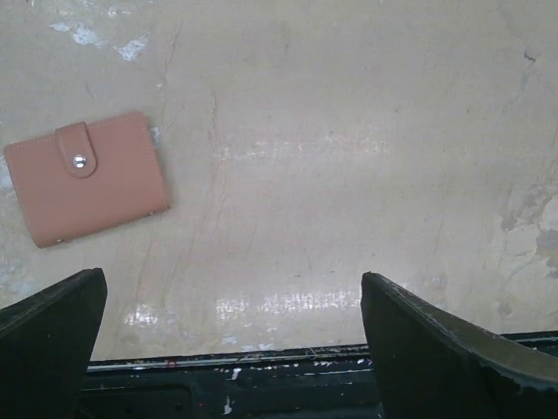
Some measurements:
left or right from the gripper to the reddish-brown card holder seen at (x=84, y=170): left
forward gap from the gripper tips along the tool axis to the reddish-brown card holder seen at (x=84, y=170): 0.149 metres
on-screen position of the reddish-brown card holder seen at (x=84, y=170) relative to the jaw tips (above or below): above
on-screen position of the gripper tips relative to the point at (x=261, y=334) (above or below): above
